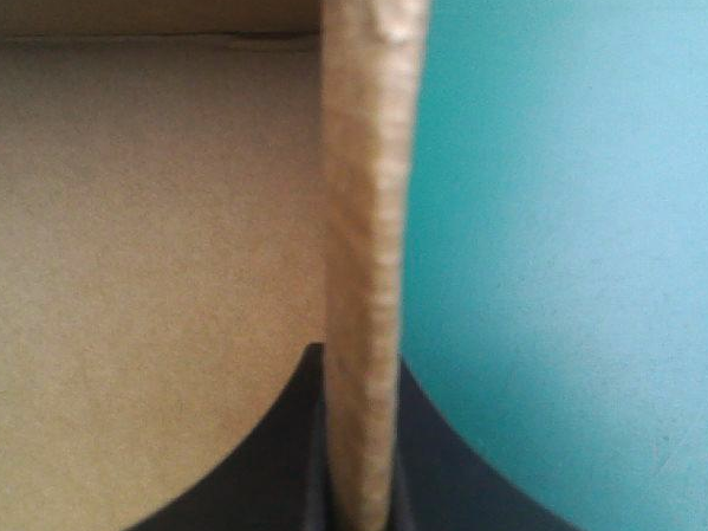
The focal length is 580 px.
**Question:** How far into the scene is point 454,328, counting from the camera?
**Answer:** 35.4 centimetres.

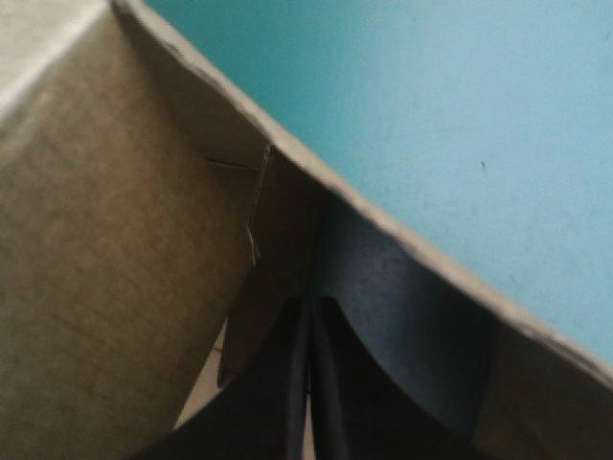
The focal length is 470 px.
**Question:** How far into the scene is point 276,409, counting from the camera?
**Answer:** 7.2 centimetres.

